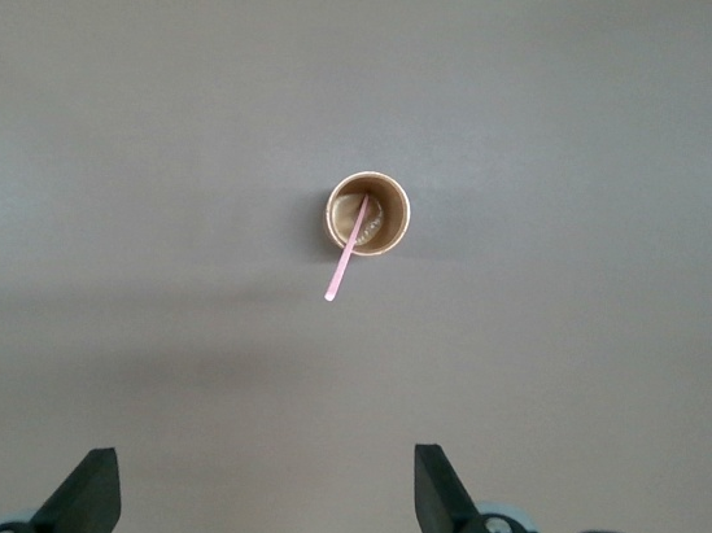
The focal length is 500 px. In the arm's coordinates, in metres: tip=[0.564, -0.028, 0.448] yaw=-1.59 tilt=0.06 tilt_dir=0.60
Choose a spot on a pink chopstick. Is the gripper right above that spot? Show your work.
Pink chopstick: pixel (356, 230)
Going straight down, the gripper lands at: (300, 294)
Error right in the image ~ 0.062 m
Error up in the image ~ 0.077 m
Image right, in the arm's axes = (cos(yaw), sin(yaw)) = (cos(-1.59), sin(-1.59)) = (-0.019, -1.000)
Image up, in the arm's axes = (-sin(yaw), cos(yaw)) = (1.000, -0.019)
Move = error right * image right + error up * image up = 0.062 * (-0.019, -1.000) + 0.077 * (1.000, -0.019) = (0.076, -0.063) m
New position = tip + move = (0.564, -0.028) + (0.076, -0.063) = (0.640, -0.091) m
Distance to move = sqrt(0.076**2 + (-0.063)**2) = 0.099 m
Lined up (within 0.02 m)? 0.099 >= 0.02, so no
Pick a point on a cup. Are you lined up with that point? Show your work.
Cup: pixel (388, 234)
Going straight down, the gripper lands at: (300, 294)
Error right in the image ~ 0.096 m
Error up in the image ~ 0.073 m
Image right, in the arm's axes = (cos(yaw), sin(yaw)) = (cos(-1.59), sin(-1.59)) = (-0.019, -1.000)
Image up, in the arm's axes = (-sin(yaw), cos(yaw)) = (1.000, -0.019)
Move = error right * image right + error up * image up = 0.096 * (-0.019, -1.000) + 0.073 * (1.000, -0.019) = (0.071, -0.097) m
New position = tip + move = (0.564, -0.028) + (0.071, -0.097) = (0.635, -0.125) m
Distance to move = sqrt(0.071**2 + (-0.097)**2) = 0.120 m
Lined up (within 0.02 m)? 0.120 >= 0.02, so no
